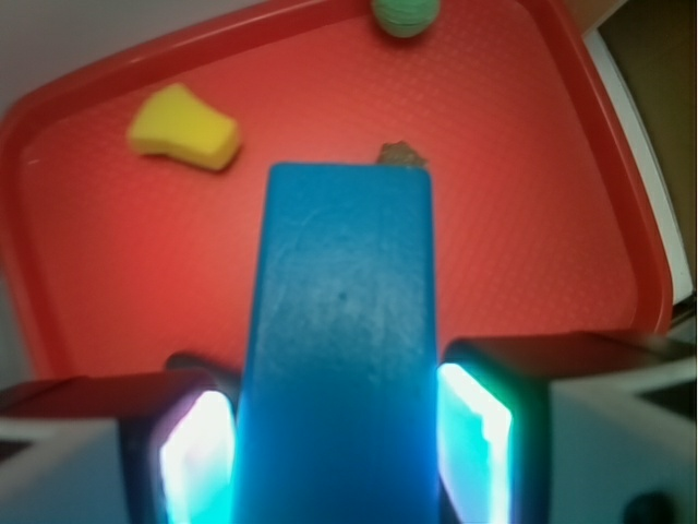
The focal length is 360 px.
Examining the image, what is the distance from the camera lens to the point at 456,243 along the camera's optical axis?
0.230 metres

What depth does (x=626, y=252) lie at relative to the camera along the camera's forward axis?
235 mm

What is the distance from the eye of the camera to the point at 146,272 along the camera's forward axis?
0.220m

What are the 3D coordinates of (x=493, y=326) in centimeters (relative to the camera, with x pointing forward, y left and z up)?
(23.0, -10.5, -3.9)

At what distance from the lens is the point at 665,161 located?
235 millimetres

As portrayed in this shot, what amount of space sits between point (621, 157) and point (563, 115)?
4.7cm

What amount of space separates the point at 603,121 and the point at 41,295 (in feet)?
1.240

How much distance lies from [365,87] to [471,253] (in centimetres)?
12.6

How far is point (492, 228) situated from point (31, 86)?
310 millimetres

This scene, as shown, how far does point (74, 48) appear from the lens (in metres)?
0.199

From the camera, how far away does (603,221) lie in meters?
0.235

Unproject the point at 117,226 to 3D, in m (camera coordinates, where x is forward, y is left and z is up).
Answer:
(0.219, 0.134, 0.025)

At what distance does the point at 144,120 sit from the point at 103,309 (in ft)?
0.384

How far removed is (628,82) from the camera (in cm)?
23.9

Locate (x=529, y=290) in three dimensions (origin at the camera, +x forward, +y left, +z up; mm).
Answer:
(232, -130, -16)

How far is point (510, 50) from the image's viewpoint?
23.4 centimetres

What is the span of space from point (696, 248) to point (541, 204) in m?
0.128

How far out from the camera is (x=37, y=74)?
8.06 inches
